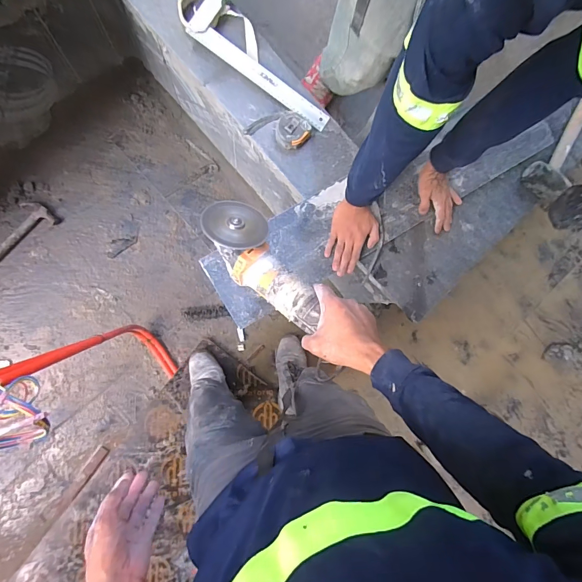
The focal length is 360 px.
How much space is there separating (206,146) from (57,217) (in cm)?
61.8

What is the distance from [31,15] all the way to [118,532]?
3.905ft

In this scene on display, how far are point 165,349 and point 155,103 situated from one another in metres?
0.952

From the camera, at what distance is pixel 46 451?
51.33 inches

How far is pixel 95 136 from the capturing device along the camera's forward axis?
135.6cm

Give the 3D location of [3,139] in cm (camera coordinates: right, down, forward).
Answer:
(-94.4, -49.6, 117.4)

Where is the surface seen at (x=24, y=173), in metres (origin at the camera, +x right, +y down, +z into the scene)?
(-0.984, -0.433, 1.322)

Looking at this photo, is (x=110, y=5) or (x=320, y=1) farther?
(x=320, y=1)

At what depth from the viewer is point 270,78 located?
2.672 feet

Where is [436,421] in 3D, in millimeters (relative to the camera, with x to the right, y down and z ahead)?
(162, 145, 398)

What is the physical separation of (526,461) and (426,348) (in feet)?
4.007

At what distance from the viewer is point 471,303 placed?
1575 mm

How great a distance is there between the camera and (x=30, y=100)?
3.583 ft

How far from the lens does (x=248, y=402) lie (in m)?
1.378

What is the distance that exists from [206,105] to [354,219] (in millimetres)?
624

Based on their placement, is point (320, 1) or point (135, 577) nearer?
point (135, 577)

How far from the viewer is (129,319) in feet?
4.445

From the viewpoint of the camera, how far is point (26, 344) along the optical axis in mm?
1316

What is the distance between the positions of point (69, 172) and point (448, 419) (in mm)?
1510

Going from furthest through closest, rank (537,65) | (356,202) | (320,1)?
(320,1)
(356,202)
(537,65)

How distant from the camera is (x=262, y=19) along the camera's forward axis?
1.228 m

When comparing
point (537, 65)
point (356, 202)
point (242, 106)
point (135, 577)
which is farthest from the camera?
point (242, 106)

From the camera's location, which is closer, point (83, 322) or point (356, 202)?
point (356, 202)
